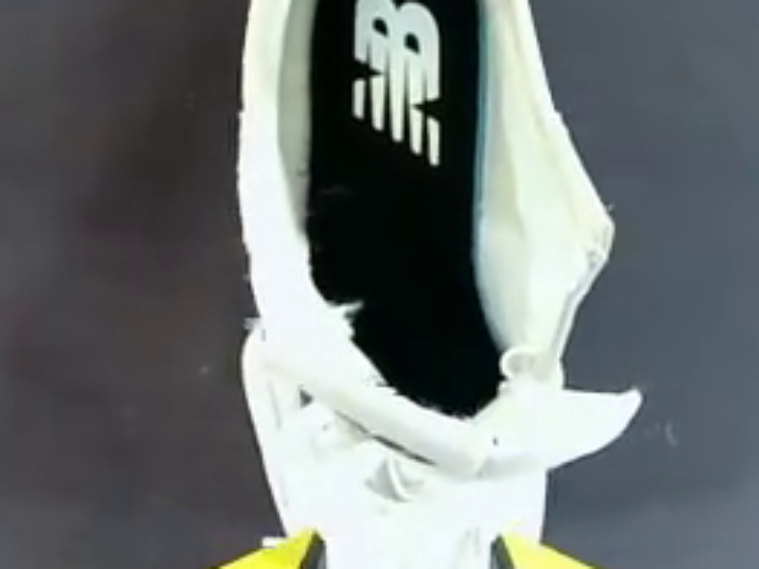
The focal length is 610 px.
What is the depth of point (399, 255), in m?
0.202
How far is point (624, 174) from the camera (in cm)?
24.1
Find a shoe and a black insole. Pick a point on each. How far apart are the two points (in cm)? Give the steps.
Shoe: pixel (422, 220), depth ≈ 19.8 cm
Black insole: pixel (399, 50), depth ≈ 18.6 cm
Gap in the image plane ≈ 5.6 cm
Depth gap = 19.8 − 18.6 = 1.2 cm
Straight-line distance = √(gap in the image plane² + depth gap²) = √(5.6² + 1.2²) = 5.7 cm
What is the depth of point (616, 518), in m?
0.267
